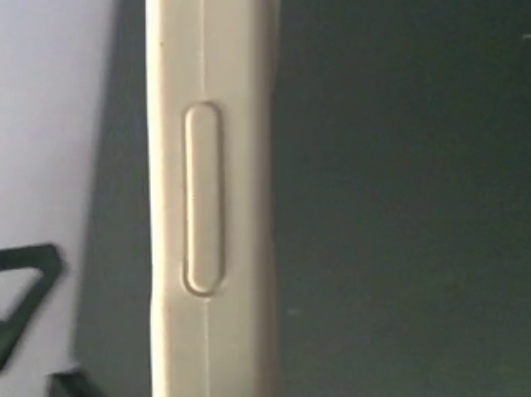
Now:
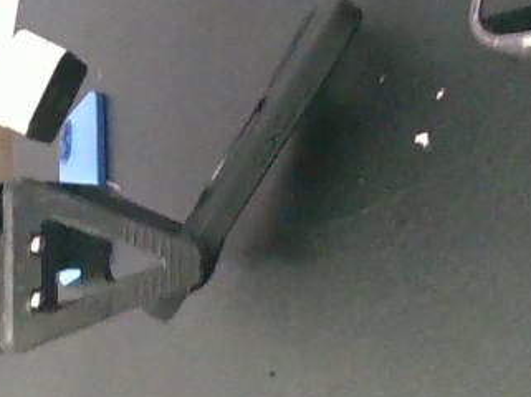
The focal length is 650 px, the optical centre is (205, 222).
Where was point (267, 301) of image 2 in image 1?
[461, 332]
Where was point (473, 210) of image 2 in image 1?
out of view
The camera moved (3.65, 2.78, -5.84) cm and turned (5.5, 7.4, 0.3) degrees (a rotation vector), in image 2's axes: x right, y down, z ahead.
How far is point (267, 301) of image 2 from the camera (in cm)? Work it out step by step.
Same point in image 1: (461, 332)
Lens distortion: small
Without the rotation = (461, 332) rotated by (-5.5, -7.4, -0.3) degrees = (373, 390)
Shift in x = 373 - 267 = 106 px
Pixels from centre = 373 - 205 = 168 px
Depth = (focal length * move right - pixels from centre * move ahead) / shift = (650 * 3.65 - 168 * (-5.84)) / 106 = (2372.5 - (-981.12)) / 106 = 3353.62 / 106 = 31.6 cm
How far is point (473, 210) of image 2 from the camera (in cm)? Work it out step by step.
Same point in image 1: out of view, so can't triangulate
Depth: about 22.6 cm
